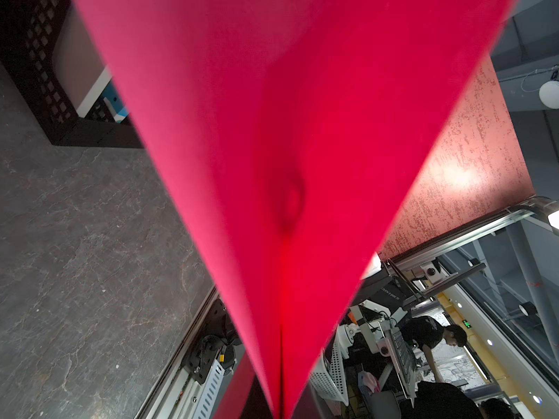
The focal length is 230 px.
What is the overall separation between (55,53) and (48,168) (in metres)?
0.203

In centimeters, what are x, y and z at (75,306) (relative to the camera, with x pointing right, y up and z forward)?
(-33.8, -15.1, 39.3)

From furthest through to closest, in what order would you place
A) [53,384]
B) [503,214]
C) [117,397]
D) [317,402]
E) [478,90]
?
[503,214], [478,90], [117,397], [53,384], [317,402]

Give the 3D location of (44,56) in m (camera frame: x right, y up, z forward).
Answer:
(-0.450, 0.275, 0.450)

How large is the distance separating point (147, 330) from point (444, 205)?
0.866 metres

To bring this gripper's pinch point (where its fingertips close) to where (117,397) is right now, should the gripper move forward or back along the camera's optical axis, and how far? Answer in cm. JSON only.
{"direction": "forward", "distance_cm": 29.1}

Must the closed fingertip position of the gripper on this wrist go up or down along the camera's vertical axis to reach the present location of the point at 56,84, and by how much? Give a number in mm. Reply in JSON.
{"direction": "up", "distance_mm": 277}

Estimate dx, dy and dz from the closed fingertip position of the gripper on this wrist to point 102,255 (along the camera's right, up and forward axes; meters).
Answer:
(-0.350, -0.034, 0.372)

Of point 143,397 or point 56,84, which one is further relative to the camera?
point 56,84

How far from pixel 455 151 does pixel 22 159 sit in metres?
1.014

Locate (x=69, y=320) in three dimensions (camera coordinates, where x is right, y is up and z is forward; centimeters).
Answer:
(-33.4, -16.6, 37.8)

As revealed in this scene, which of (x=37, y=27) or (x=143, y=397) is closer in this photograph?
(x=143, y=397)

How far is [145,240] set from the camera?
57.1cm

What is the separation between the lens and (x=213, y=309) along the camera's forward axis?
2.159ft

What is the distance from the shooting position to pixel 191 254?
68.8 cm

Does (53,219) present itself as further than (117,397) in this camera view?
Yes

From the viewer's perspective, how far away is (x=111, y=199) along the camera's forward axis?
540 mm

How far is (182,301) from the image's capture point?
1.918 ft

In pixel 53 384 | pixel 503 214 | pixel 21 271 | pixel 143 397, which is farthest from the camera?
pixel 503 214

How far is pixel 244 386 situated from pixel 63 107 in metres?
0.614

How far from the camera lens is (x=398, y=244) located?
799 mm

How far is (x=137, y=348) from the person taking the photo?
0.446 metres

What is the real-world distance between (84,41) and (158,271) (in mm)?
446

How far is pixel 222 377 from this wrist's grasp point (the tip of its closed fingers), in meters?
0.606

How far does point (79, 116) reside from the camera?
0.459 metres

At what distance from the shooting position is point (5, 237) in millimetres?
356

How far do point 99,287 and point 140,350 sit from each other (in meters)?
0.134
